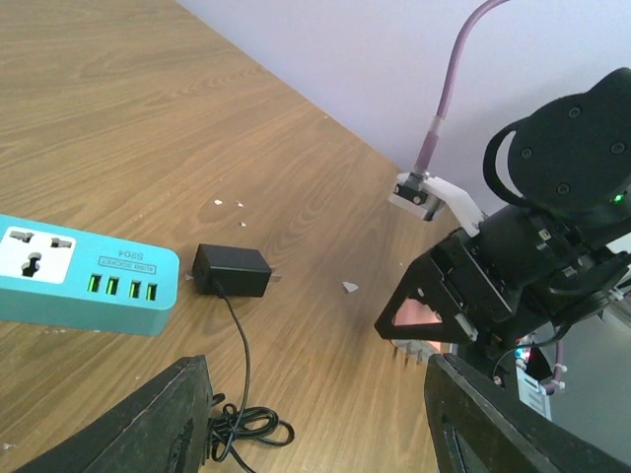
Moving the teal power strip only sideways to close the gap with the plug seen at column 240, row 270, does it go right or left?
right
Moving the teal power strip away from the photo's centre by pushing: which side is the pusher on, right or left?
right
